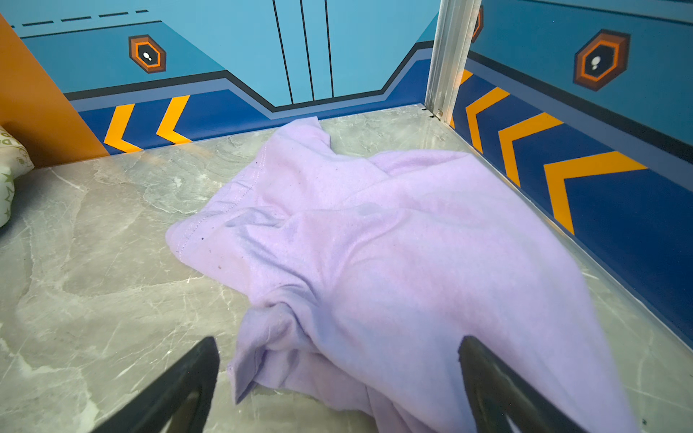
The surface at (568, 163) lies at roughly 26.9 centimeters from the camera.
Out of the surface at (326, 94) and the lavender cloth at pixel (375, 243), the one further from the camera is the surface at (326, 94).
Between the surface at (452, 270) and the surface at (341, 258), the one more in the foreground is the surface at (452, 270).
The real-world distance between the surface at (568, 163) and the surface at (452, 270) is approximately 24.8 centimeters.
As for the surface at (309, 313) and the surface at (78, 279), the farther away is the surface at (78, 279).
